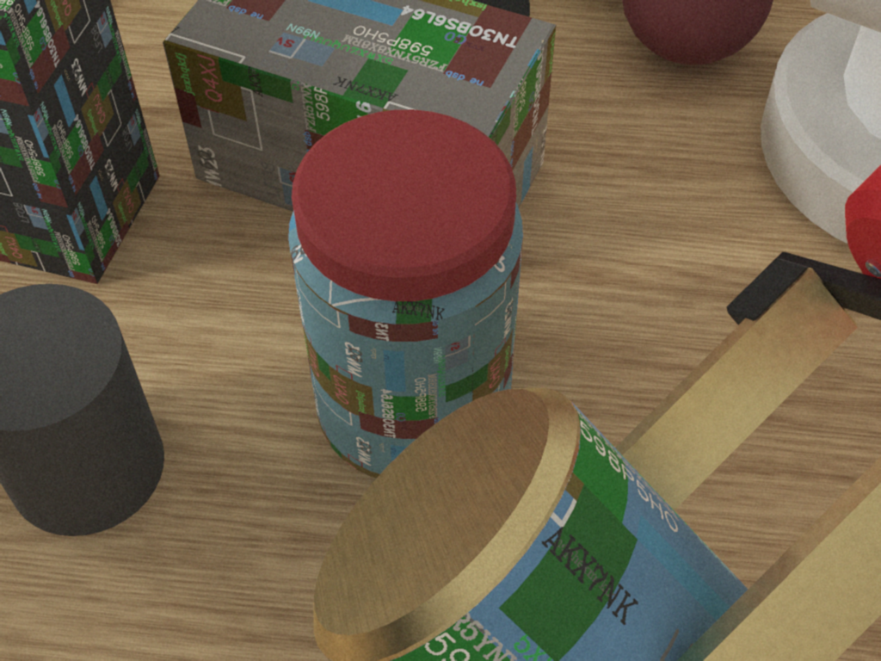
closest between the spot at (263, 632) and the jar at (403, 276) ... the jar at (403, 276)
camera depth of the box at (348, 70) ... 44.6 cm
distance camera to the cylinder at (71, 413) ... 36.7 cm
